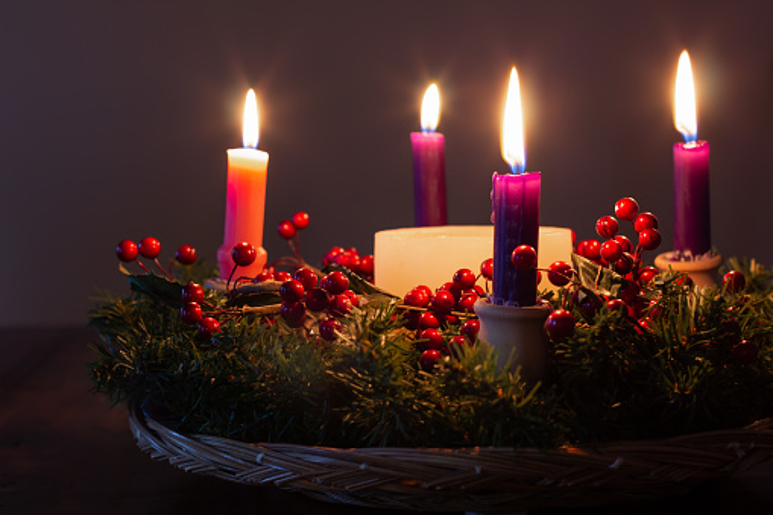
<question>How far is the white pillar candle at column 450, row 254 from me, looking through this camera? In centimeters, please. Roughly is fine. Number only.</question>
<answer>65</answer>
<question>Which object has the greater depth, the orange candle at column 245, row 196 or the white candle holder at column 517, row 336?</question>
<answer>orange candle</answer>
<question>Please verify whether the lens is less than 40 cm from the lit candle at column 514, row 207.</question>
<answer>no</answer>
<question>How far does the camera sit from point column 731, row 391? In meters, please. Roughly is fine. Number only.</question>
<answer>0.54</answer>
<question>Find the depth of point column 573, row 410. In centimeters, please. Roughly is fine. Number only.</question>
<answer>52</answer>
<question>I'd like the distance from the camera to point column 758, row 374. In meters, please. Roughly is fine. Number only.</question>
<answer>0.55</answer>
